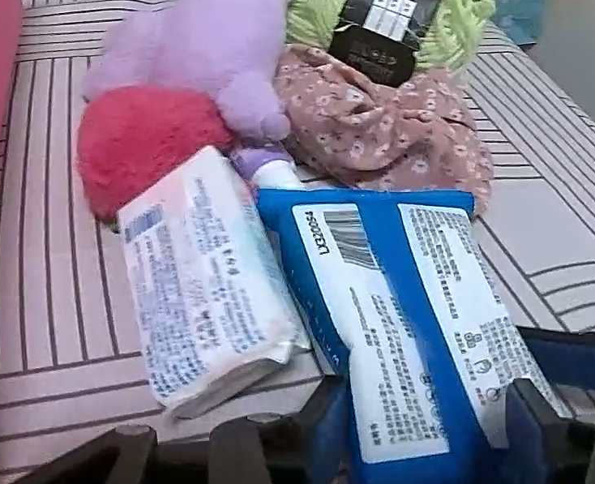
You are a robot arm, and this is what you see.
The distance from the surface at (234, 341) to the surface at (54, 370) is 6.2 cm.
Along the camera's viewing axis, the surface at (54, 370) is 17.0 cm out.
Between the surface at (353, 466) and the surface at (31, 271), the one closer to the camera is the surface at (353, 466).
